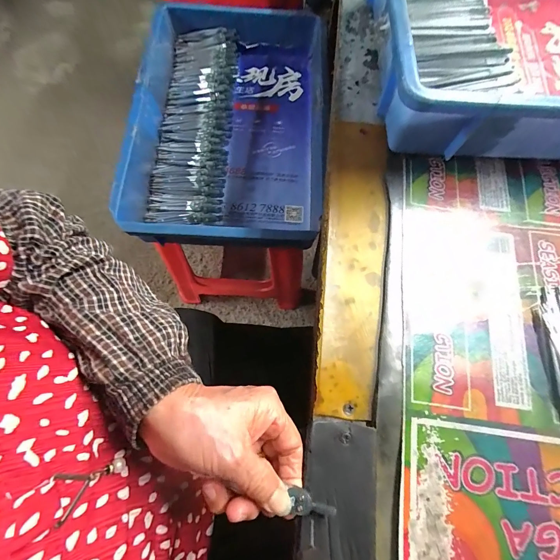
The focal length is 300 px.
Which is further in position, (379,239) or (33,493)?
(379,239)

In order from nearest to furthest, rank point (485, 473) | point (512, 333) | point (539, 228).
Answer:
point (485, 473) < point (512, 333) < point (539, 228)

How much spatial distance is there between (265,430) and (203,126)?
0.442 metres

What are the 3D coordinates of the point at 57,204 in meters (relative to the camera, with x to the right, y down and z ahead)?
(-0.198, -0.068, 0.264)

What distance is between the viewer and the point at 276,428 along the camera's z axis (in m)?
0.214

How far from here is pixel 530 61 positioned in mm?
345

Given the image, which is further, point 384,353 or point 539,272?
point 539,272

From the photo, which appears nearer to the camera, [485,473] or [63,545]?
[63,545]

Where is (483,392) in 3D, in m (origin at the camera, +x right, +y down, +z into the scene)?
(0.162, 0.090, 0.242)

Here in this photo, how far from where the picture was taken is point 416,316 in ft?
0.840

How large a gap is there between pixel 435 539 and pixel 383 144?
0.330 meters

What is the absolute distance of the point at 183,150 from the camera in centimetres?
46.8

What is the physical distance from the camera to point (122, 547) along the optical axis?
19.6 cm

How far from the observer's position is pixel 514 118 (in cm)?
25.2

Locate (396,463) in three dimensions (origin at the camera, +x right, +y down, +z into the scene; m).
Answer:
(0.085, 0.134, 0.223)

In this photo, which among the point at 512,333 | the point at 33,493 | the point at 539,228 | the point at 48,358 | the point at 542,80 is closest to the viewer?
the point at 33,493

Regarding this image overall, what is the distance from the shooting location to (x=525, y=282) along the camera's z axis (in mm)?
273

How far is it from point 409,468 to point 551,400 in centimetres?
13.1

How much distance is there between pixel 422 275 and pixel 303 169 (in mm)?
290

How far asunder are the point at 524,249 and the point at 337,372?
0.695 feet

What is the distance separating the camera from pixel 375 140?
1.003 ft

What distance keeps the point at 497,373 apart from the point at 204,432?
0.233 metres

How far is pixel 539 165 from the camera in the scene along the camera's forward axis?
30.3 centimetres
